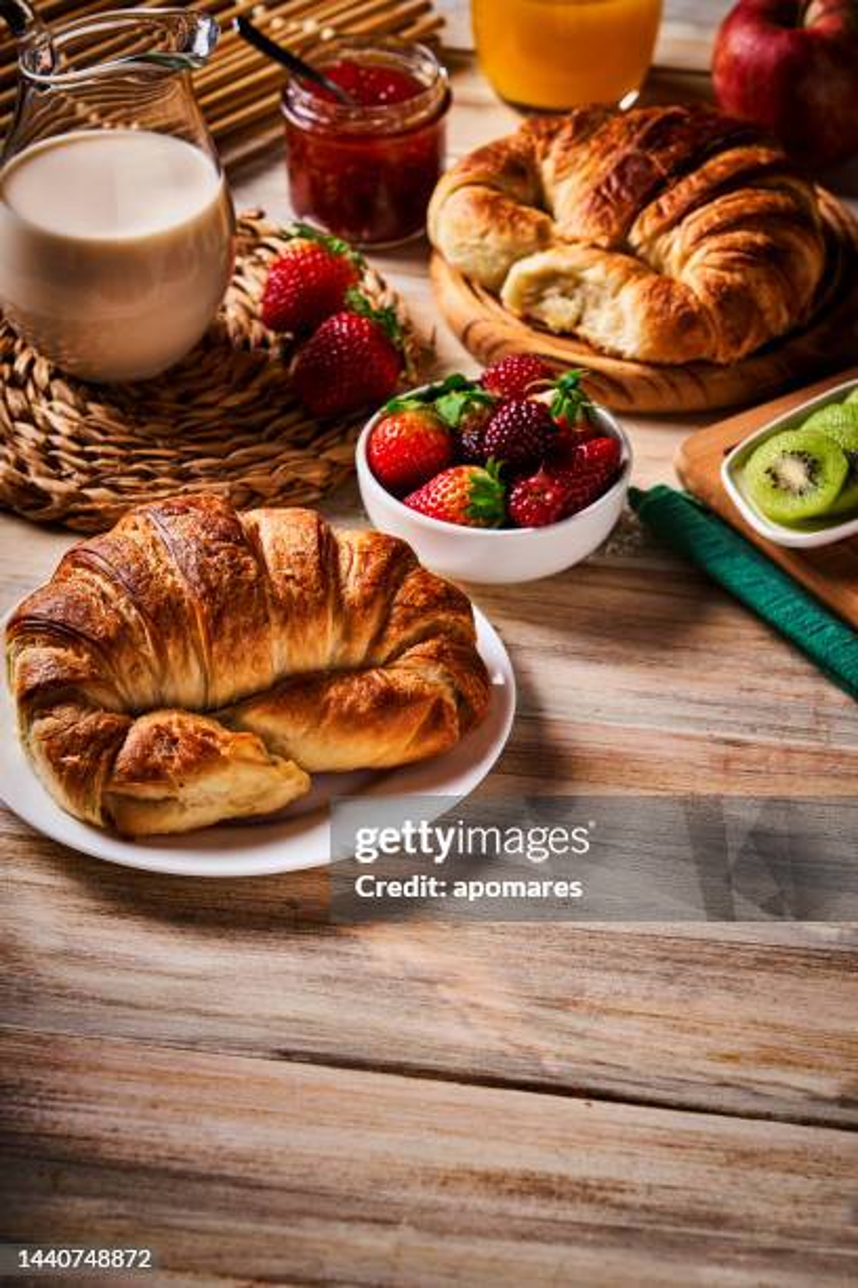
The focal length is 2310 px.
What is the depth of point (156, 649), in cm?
73.4
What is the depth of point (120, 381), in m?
0.90
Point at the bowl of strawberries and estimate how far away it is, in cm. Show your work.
Position in the image: (497, 472)
Endpoints: (358, 472), (629, 470)
Size in the image = sqrt((629 - 358)^2 + (472 - 470)^2) = 271 px
Actual size: about 9.6 cm
Depth = focal length * actual size / size in the image = 2310 * 9.6 / 271 = 81.8 cm
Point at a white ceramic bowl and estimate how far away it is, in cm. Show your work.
Position in the image: (497, 541)
Endpoints: (379, 529), (615, 525)
Size in the image = sqrt((615 - 379)^2 + (529 - 525)^2) = 236 px
Actual size: about 8.3 cm
Depth = focal length * actual size / size in the image = 2310 * 8.3 / 236 = 81.2 cm
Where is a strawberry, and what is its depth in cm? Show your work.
Position in the image: (350, 360)
Endpoints: (310, 409), (392, 310)
Size in the image = sqrt((392 - 310)^2 + (409 - 310)^2) = 129 px
Actual size: about 4.9 cm
Depth = focal length * actual size / size in the image = 2310 * 4.9 / 129 = 87.7 cm
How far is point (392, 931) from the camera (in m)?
0.72
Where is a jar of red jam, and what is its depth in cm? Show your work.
Position in the image: (366, 139)
Endpoints: (354, 240), (381, 41)
Size in the image = sqrt((381 - 354)^2 + (240 - 41)^2) = 201 px
Actual size: about 8.5 cm
Depth = focal length * actual size / size in the image = 2310 * 8.5 / 201 = 97.7 cm
